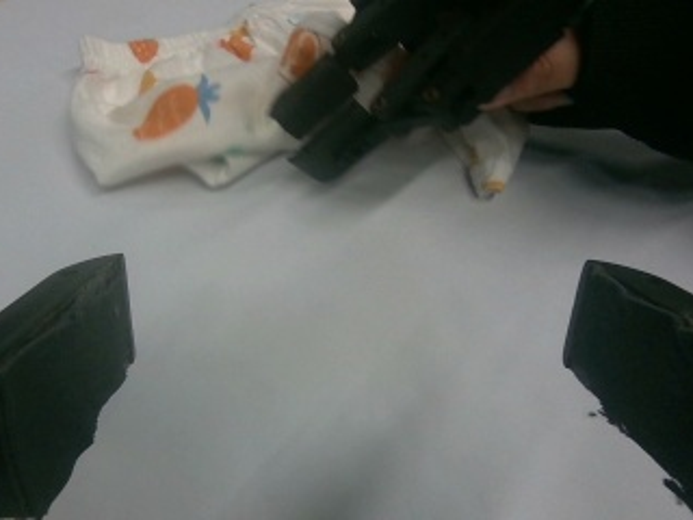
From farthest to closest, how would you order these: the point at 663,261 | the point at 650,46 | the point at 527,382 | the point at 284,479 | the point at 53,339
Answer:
1. the point at 663,261
2. the point at 650,46
3. the point at 527,382
4. the point at 284,479
5. the point at 53,339

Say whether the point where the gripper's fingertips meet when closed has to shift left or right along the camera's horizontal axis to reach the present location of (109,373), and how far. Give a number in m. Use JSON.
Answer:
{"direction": "left", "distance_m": 0.039}

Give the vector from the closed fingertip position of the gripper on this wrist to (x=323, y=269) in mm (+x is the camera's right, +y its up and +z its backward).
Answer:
(-9, 4, -77)

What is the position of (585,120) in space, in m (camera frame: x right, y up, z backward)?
(0.115, 0.068, -0.238)

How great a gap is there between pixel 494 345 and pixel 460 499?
0.195 feet

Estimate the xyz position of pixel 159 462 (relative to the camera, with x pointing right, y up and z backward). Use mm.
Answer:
(-55, -60, -133)

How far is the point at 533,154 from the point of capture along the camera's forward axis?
0.270m

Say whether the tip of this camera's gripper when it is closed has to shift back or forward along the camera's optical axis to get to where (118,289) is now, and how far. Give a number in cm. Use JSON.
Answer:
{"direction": "back", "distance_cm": 3.6}

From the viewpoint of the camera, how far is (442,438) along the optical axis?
155mm

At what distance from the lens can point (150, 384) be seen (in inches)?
5.81

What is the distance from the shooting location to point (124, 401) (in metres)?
0.142

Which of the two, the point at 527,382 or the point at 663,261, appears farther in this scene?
the point at 663,261

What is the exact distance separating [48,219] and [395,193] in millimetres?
153

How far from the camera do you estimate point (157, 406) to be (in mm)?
144

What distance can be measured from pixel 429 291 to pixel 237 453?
3.84 inches

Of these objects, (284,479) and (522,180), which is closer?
(284,479)

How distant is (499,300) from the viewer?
0.198 metres

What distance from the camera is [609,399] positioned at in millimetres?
83

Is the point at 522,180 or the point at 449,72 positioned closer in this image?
the point at 449,72

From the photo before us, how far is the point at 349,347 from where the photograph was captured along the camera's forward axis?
0.559 ft

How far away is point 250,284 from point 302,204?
0.166ft

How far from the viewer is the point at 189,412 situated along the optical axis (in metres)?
0.144

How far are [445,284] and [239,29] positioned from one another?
211mm

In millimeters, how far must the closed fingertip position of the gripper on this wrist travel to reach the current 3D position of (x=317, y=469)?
63

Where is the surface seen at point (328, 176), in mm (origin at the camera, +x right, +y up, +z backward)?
(-9, 38, -212)

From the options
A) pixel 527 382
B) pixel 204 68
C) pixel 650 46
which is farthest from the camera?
pixel 204 68

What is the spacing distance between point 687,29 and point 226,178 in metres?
0.201
